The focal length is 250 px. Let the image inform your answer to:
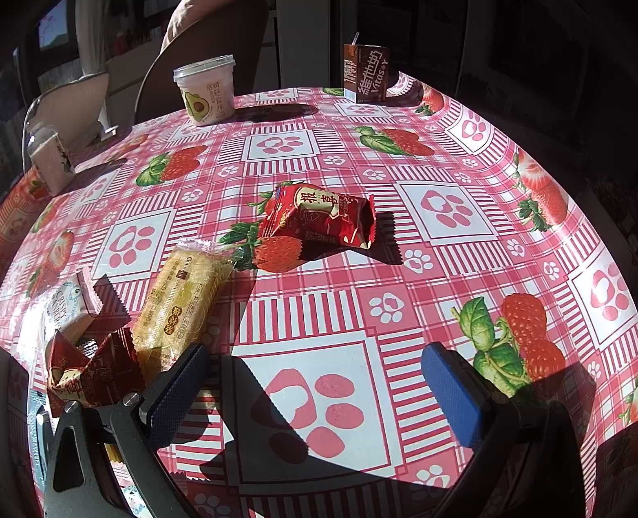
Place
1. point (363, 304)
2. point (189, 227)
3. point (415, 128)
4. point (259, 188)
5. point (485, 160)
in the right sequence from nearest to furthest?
point (363, 304), point (189, 227), point (259, 188), point (485, 160), point (415, 128)

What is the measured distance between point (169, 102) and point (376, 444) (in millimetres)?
722

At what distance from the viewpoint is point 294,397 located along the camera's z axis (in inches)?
4.42

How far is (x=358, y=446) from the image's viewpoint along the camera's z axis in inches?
3.77

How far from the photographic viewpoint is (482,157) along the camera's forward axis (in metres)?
0.250

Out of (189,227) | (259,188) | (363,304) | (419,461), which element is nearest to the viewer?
(419,461)

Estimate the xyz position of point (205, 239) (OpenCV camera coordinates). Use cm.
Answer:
(-8.8, -1.6, 18.0)

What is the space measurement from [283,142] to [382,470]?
0.311 meters

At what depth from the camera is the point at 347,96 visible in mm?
377

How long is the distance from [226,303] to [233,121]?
0.990 ft

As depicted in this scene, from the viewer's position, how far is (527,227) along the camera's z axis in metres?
0.188

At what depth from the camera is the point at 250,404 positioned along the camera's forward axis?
10.9 centimetres

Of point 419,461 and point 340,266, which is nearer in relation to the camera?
point 419,461

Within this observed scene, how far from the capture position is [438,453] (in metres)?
0.089

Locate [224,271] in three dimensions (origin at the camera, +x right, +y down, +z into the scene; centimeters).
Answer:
(-6.0, 0.8, 15.2)

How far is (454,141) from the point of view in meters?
0.289

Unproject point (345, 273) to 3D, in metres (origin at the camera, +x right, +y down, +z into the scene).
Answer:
(0.017, 0.009, 0.160)

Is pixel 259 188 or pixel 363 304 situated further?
pixel 259 188

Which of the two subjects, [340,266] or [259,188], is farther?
[259,188]

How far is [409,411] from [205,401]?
108 mm

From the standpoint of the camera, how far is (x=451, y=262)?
16.6 centimetres

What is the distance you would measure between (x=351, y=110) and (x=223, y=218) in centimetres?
27.8

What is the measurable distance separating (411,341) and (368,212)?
88 millimetres
